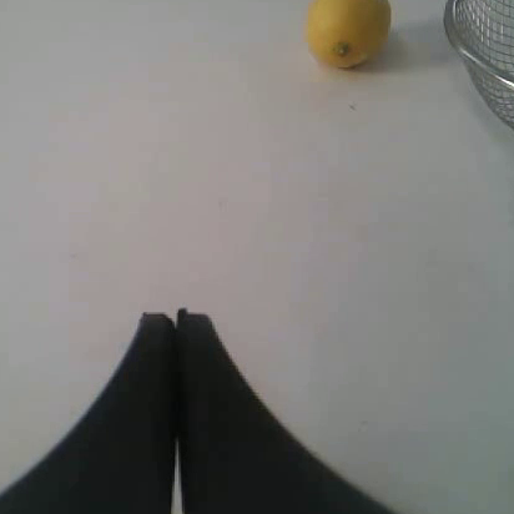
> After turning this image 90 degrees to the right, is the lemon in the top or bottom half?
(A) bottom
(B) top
A
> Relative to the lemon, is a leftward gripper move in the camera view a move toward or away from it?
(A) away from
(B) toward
A
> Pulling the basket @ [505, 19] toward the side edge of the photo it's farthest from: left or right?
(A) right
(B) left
B
